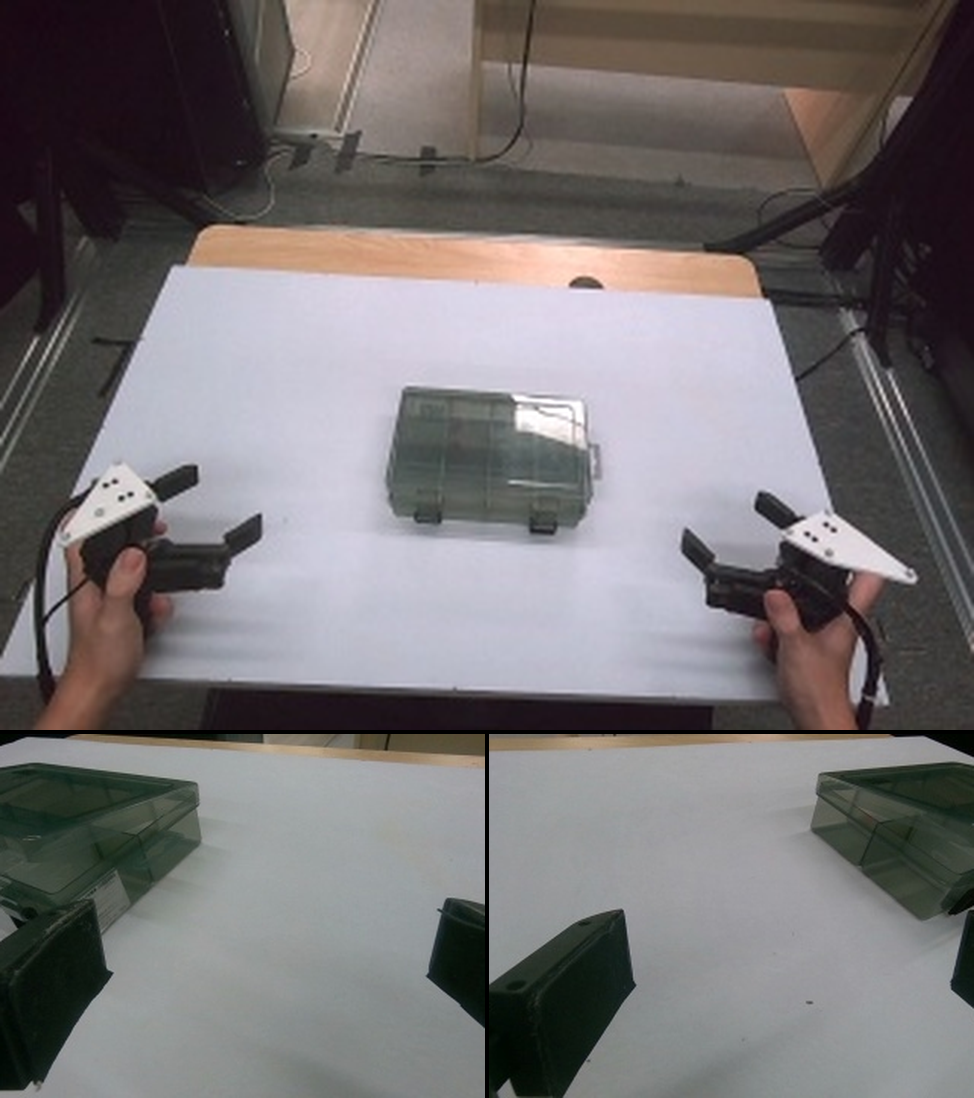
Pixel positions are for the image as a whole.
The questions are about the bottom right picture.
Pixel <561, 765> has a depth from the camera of 32.0 centimeters.
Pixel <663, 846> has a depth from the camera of 24.5 centimeters.
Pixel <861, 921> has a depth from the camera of 20.9 centimeters.
